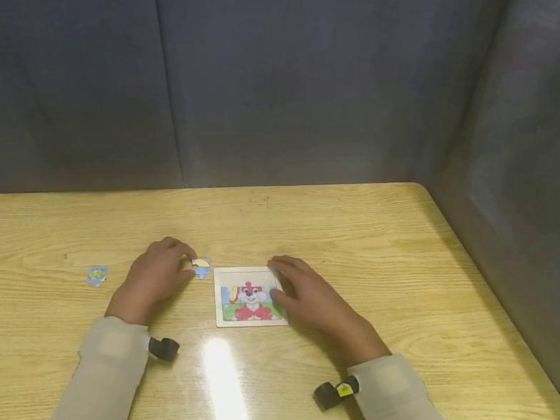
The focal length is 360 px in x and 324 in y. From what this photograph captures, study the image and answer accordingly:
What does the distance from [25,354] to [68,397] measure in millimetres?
140

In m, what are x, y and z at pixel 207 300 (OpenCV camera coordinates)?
(-0.113, 0.156, 0.549)

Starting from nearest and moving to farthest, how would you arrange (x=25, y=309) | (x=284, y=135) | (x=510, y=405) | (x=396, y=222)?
(x=25, y=309)
(x=510, y=405)
(x=284, y=135)
(x=396, y=222)

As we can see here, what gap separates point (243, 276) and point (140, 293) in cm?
18.6

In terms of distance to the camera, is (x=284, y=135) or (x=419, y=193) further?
(x=419, y=193)

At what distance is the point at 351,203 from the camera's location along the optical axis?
749 mm

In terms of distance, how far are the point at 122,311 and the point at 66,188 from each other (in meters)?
0.347

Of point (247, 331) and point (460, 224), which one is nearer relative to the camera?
point (247, 331)

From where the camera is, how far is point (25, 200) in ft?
2.018

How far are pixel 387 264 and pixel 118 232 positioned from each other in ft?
1.548

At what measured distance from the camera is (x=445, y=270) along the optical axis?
0.665m

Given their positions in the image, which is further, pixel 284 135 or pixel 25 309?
pixel 284 135

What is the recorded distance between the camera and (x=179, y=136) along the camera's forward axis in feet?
1.980

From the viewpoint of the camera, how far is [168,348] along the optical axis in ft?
1.540

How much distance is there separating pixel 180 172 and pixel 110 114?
183 millimetres

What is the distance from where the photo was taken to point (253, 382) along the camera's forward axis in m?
0.483

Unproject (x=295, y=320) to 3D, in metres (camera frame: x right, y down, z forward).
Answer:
(0.021, 0.177, 0.534)

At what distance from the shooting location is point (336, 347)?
50.5cm

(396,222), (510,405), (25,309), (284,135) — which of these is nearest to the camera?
(25,309)

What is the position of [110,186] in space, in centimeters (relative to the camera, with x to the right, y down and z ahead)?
(-32.9, -5.2, 64.8)

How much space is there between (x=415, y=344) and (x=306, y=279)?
189 mm

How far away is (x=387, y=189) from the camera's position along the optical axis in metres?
0.792

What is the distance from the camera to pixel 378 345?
0.496 metres
